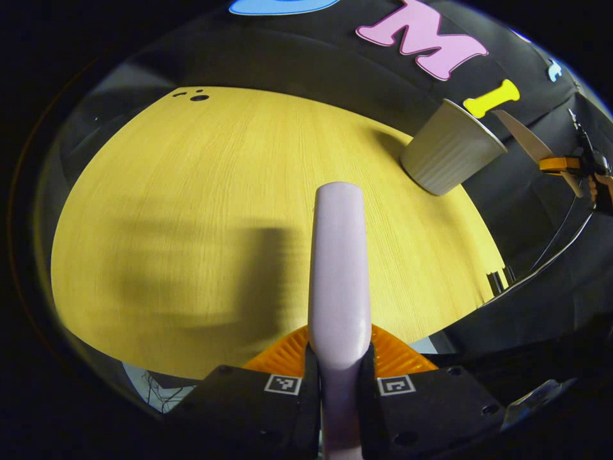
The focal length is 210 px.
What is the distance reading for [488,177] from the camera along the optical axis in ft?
1.836

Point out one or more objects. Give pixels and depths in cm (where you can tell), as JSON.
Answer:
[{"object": "wooden desktop", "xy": [184, 224], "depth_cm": 21.2}, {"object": "garbage bin", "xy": [449, 156], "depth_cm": 33.3}, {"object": "broom", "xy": [338, 268], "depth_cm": 11.2}, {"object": "dustpan", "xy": [526, 142]}]

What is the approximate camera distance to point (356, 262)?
0.113m

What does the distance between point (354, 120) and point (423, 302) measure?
582mm

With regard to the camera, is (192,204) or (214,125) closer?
(192,204)

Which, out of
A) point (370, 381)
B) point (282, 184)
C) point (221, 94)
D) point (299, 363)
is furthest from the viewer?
point (221, 94)

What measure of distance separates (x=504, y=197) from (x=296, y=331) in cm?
90.1

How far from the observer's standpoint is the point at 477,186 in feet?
2.048

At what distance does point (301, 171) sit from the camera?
0.322 meters

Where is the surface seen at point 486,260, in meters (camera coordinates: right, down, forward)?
(0.495, 0.098, 0.400)

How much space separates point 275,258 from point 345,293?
0.138m

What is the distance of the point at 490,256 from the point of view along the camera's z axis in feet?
1.395

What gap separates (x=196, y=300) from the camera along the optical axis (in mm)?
174

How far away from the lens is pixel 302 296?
21.3 centimetres

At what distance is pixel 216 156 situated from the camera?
281 millimetres

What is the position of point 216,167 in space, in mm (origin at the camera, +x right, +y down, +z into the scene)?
(-136, -105, 271)

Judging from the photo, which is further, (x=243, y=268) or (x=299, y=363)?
(x=243, y=268)

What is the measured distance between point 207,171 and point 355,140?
1.174 ft
